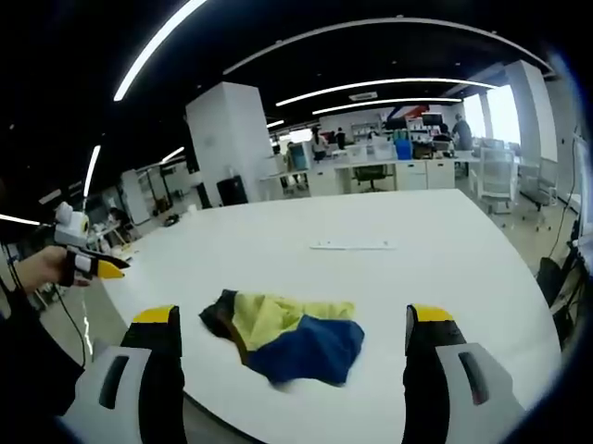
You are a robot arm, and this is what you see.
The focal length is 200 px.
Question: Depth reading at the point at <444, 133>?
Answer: 9.8 feet

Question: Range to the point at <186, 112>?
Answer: 9.6 feet

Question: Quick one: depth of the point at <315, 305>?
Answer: 1.3 feet

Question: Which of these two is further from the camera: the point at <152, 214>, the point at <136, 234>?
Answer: the point at <152, 214>

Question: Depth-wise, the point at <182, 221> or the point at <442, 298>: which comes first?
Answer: the point at <442, 298>

